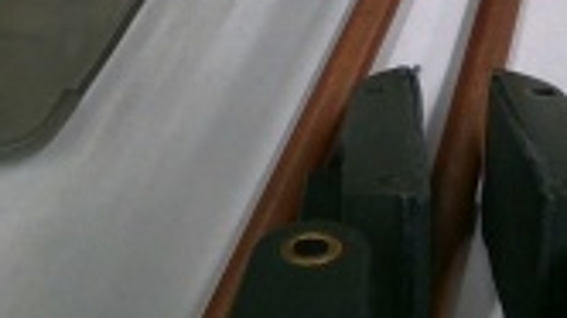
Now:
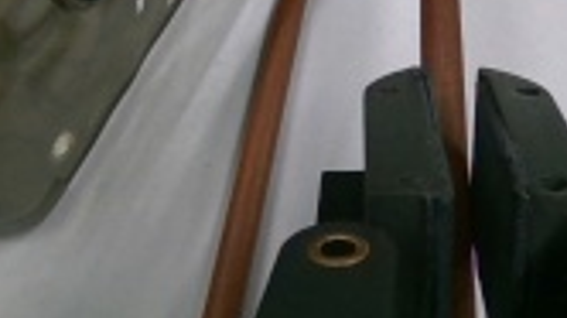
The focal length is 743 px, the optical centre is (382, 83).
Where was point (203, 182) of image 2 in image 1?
[253, 102]
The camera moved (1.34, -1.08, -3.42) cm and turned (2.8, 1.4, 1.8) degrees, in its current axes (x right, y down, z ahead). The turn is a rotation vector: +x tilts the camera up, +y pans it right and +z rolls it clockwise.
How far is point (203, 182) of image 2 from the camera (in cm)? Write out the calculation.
Match in image 1: (253, 102)
Lens distortion: small
Corrected for the turn = (253, 102) rotated by (-2.8, -1.4, -1.8) degrees = (235, 143)
Shift in y = 143 - 182 = -39 px
Pixels from centre = 143 - 83 = 60 px
Depth = (focal length × move down - pixels from centre × move ahead) / shift = (743 × (-1.08) - 60 × (-3.42)) / (-39) = (-802.44 - (-205.2)) / (-39) = -597.24 / (-39) = 15.3 cm
